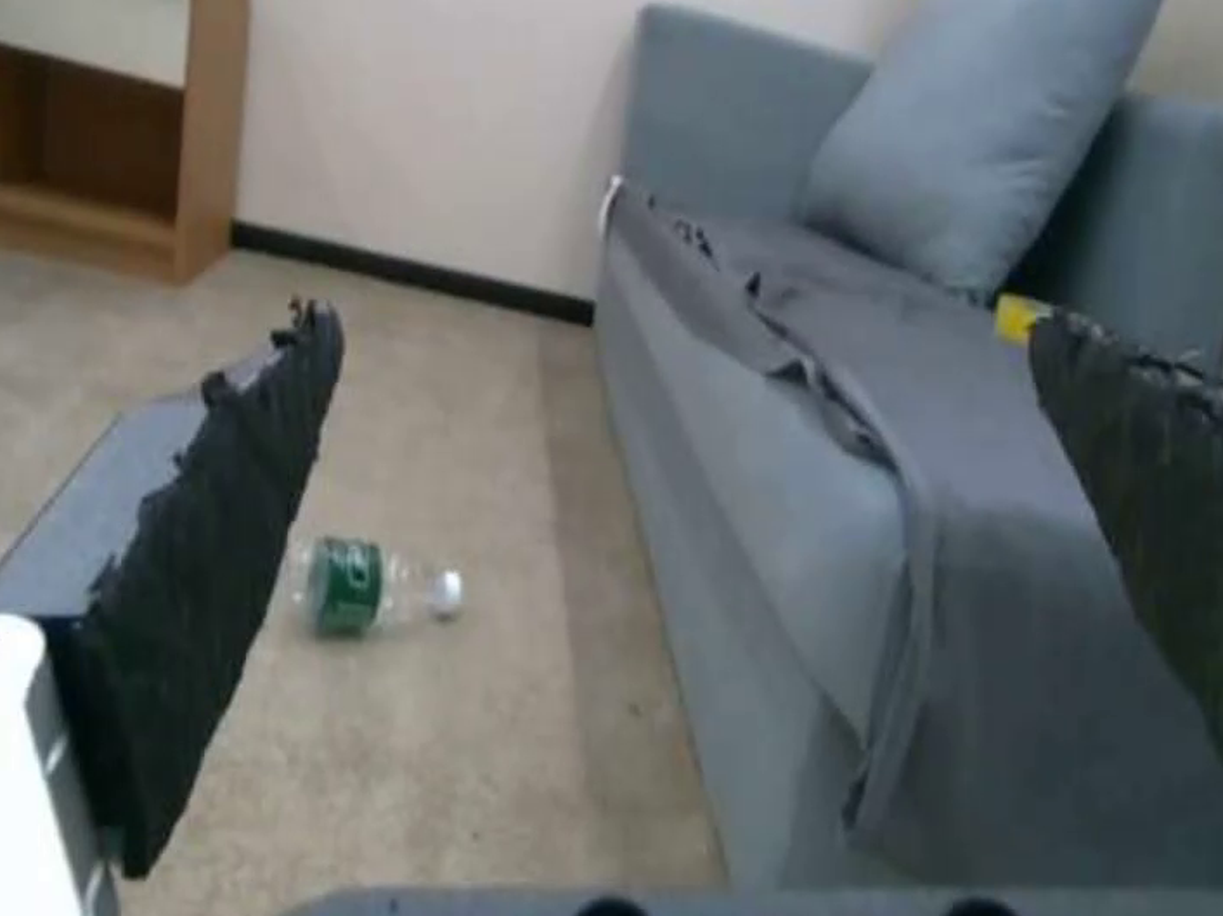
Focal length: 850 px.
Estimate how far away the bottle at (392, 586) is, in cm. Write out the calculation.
Physical size ≈ 15.8 cm
Endpoints: (298, 586), (461, 586)
Apparent size = 461 - 298 = 163 px
Depth = focal length × physical size / apparent size = 850 × 15.8 / 163 = 82.4 cm
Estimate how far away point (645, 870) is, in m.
0.66
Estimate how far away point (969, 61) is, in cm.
135.3
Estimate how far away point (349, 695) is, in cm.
74.6
